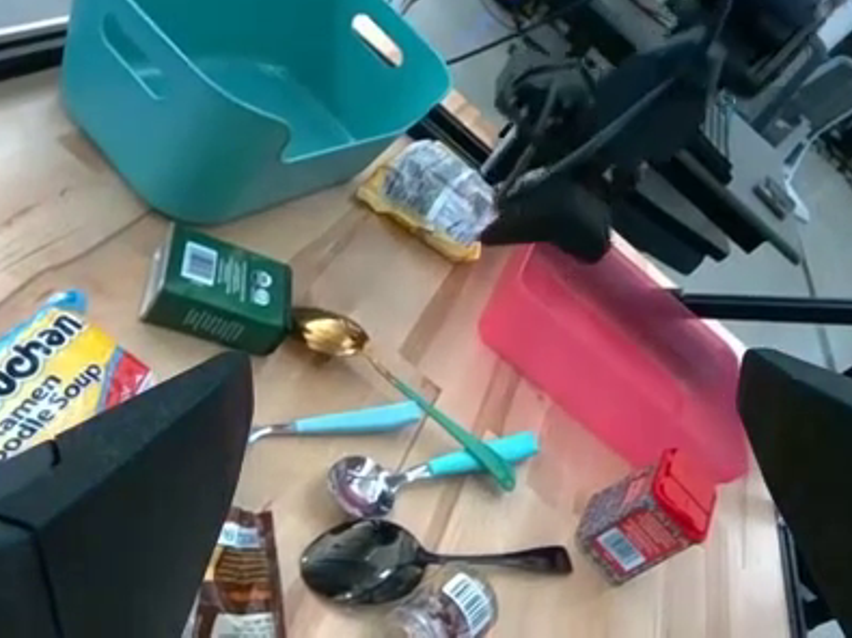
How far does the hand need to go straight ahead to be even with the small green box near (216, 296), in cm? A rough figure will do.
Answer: about 27 centimetres
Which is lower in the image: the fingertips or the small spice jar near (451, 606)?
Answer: the small spice jar near (451, 606)
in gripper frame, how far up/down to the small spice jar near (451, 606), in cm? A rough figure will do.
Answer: 23 centimetres down
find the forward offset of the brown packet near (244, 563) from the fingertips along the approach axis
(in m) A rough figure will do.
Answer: about 0.15 metres
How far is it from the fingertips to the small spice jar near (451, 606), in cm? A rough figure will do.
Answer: about 29 centimetres
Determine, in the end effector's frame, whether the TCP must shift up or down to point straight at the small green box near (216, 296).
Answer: down
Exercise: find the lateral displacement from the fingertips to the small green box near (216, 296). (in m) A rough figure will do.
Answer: 0.14 metres to the left
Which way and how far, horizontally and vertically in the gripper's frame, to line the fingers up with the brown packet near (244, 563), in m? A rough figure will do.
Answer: 0.10 metres to the left, 0.18 metres down
